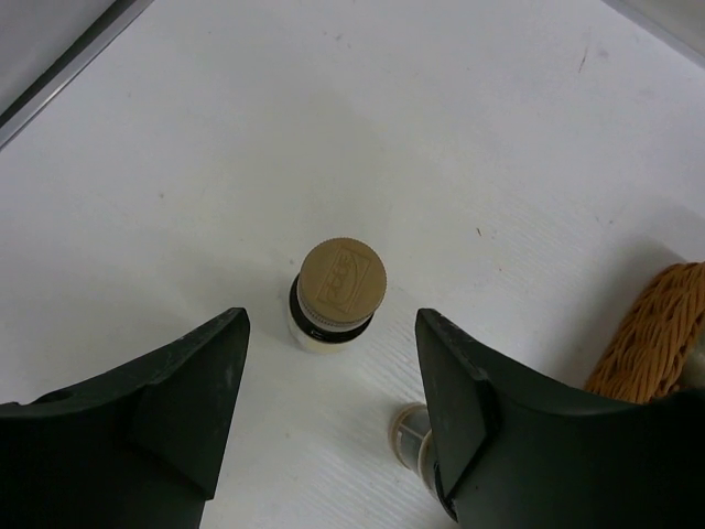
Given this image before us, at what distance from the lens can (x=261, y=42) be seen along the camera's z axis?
0.318 metres

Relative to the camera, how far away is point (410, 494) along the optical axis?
268 millimetres

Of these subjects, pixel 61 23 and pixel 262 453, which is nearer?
pixel 262 453

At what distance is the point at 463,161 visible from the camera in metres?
0.317

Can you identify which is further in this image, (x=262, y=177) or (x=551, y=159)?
(x=551, y=159)

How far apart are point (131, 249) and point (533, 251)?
10.91 inches

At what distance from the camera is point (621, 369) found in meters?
0.267

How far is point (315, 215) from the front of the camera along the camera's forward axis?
29.6cm

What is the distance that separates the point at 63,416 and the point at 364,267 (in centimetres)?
9.4

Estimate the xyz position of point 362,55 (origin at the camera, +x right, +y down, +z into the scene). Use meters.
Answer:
(0.014, -0.164, 0.325)

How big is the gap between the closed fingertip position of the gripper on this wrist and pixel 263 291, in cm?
14.1

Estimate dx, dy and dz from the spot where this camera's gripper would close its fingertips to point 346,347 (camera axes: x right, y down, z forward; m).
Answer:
(0.006, 0.034, 0.131)

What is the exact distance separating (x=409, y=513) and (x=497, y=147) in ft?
0.858

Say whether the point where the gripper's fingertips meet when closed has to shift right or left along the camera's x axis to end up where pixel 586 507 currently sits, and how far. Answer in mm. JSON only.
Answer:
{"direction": "right", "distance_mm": 33}

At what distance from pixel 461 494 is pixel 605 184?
314 millimetres

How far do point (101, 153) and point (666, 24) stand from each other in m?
0.471

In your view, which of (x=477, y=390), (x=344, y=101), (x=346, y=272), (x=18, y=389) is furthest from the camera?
(x=344, y=101)

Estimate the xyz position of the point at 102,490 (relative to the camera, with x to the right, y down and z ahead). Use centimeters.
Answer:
(-3.7, 3.4, 6.5)

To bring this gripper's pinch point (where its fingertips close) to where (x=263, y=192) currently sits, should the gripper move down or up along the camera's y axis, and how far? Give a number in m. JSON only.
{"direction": "up", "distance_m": 0.070}

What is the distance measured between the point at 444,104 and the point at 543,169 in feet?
0.295

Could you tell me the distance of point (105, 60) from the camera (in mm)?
302

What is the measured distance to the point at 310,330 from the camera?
172 mm

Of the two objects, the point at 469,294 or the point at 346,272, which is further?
the point at 469,294

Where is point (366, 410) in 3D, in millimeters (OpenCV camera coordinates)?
(14, 90, 275)

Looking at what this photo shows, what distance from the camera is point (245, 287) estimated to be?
282mm

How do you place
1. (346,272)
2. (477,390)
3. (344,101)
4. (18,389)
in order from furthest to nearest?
(344,101) > (18,389) > (346,272) > (477,390)

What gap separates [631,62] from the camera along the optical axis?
13.88 inches
